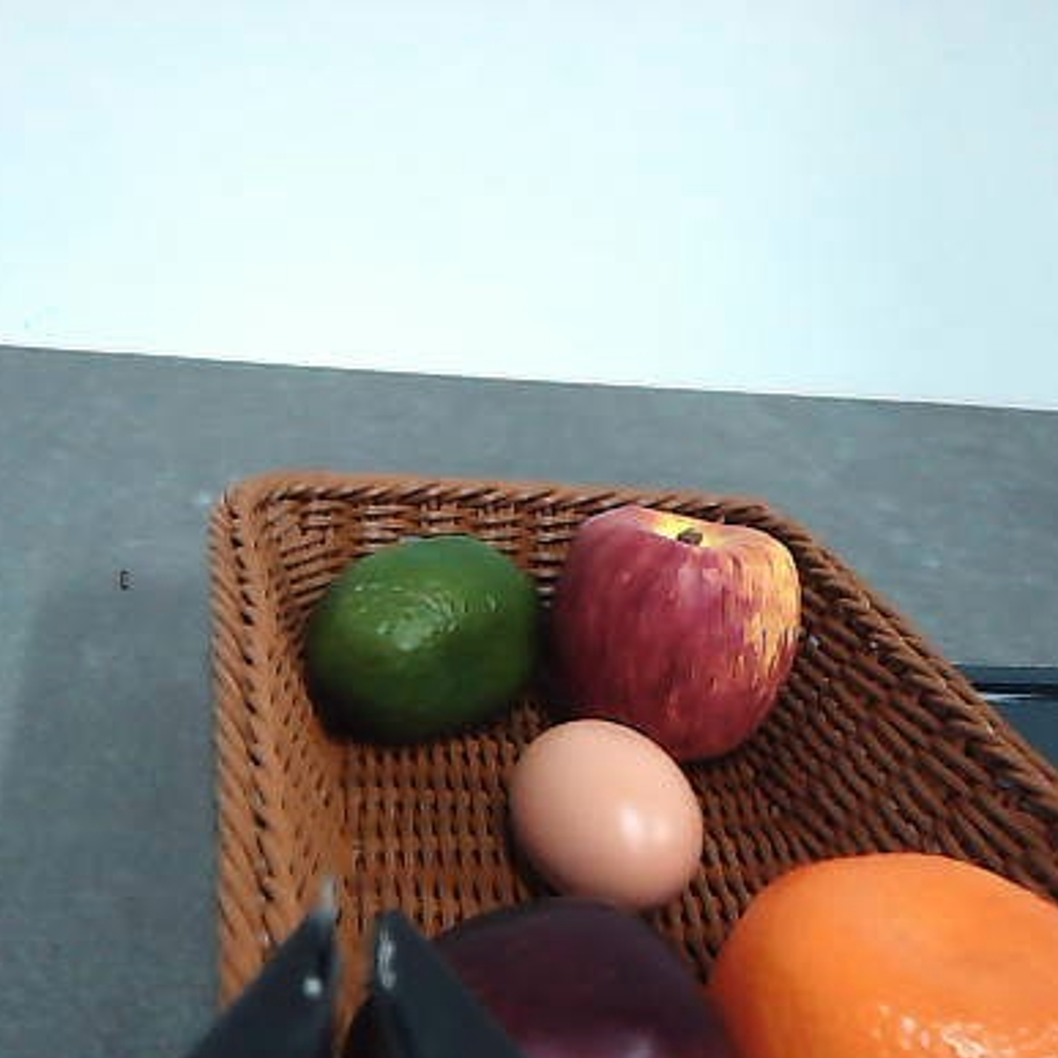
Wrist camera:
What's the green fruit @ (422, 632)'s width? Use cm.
7.1
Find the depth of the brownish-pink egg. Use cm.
29.5
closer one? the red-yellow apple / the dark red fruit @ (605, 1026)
dark red fruit
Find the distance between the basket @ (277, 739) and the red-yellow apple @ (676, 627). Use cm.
12.2
